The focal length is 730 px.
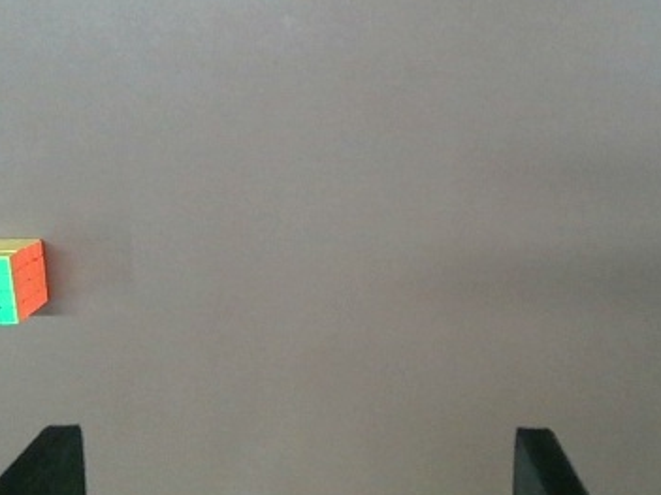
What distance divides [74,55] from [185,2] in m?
0.107

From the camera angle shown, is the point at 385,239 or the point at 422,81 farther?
the point at 385,239

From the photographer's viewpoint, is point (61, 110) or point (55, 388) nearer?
point (61, 110)

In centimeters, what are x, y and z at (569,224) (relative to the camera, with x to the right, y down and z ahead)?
(20.6, -2.0, 62.3)

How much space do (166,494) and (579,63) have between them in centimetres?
54.9

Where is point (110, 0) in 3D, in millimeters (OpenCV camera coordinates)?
(-184, -206, 600)

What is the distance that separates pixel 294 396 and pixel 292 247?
142 mm

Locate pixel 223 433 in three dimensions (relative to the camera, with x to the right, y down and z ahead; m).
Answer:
(-0.101, 0.174, 0.701)

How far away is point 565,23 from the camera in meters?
0.579

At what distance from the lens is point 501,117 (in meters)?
0.603

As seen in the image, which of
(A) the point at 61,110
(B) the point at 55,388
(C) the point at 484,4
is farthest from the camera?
(B) the point at 55,388

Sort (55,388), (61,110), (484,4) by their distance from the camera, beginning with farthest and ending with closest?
1. (55,388)
2. (61,110)
3. (484,4)

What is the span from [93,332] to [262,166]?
0.735 feet

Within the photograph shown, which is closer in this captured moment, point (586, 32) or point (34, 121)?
point (586, 32)

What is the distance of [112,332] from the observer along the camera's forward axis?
2.234ft

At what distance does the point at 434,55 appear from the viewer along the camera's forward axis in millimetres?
593

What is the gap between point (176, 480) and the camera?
718 millimetres

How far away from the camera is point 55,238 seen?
0.660 meters

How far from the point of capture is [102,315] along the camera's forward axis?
2.221 ft

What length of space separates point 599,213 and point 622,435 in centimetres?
21.1

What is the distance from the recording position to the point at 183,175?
0.636m

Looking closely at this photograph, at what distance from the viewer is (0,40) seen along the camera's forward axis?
61.5 centimetres

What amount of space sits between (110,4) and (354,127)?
0.229 meters
